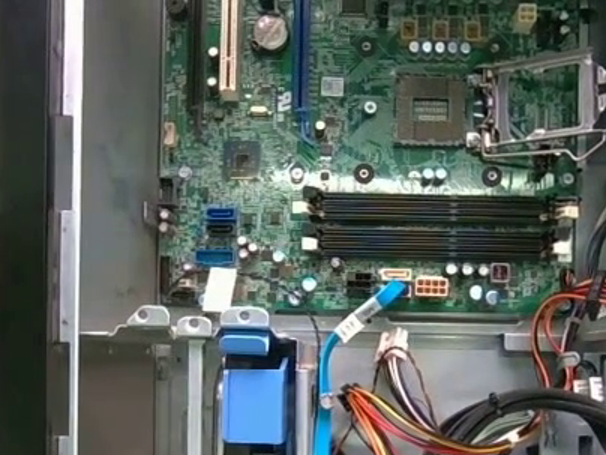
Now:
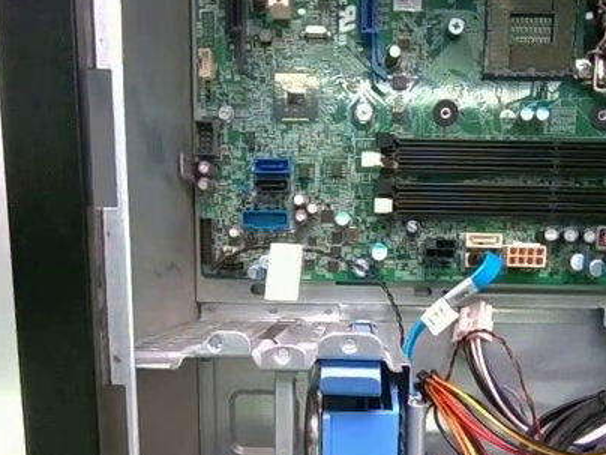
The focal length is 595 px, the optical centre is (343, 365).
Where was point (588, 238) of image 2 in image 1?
[482, 272]
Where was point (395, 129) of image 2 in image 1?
[322, 185]
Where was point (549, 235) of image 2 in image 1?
[450, 269]
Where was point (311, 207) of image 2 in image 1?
[251, 246]
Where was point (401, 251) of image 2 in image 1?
[328, 284]
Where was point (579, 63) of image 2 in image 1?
[470, 135]
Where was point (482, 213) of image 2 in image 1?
[394, 253]
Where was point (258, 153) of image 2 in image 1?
[210, 204]
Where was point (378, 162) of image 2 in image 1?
[306, 210]
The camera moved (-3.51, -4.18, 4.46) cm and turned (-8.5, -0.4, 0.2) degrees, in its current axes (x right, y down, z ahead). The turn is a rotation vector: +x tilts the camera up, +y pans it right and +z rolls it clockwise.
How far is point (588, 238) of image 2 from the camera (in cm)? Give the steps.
In image 1: (482, 272)
Lens distortion: small
With the camera's turn undone = (482, 272) rotated by (8.5, 0.4, -0.2) degrees = (491, 178)
Shift in x = 491 - 588 = -97 px
Pixels from centre = 491 - 343 = 148 px
Depth = (focal length × move right - pixels from centre × move ahead) / shift = (595 × (-3.51) - 148 × 4.46) / (-97) = (-2088.45 - 660.08) / (-97) = -2748.53 / (-97) = 28.3 cm
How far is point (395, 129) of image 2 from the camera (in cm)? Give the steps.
In image 1: (322, 185)
Lens distortion: small
With the camera's turn undone = (322, 185) rotated by (8.5, 0.4, -0.2) degrees = (324, 83)
Shift in x = 324 - 395 = -71 px
Pixels from centre = 324 - 343 = -19 px
Depth = (focal length × move right - pixels from centre × move ahead) / shift = (595 × (-3.51) - (-19) × 4.46) / (-71) = (-2088.45 - (-84.74)) / (-71) = -2003.71 / (-71) = 28.2 cm
